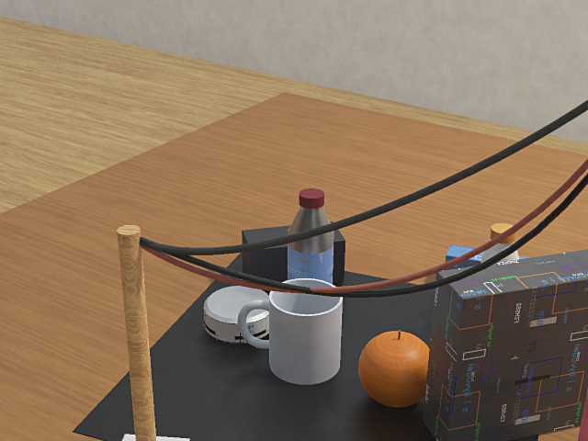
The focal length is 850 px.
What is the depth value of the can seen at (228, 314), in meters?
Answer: 1.00 m
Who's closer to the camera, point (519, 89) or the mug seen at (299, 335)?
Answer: the mug seen at (299, 335)
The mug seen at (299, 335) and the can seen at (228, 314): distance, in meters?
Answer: 0.12 m
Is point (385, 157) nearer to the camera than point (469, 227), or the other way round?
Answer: point (469, 227)
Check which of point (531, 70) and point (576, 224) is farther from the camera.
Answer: point (531, 70)
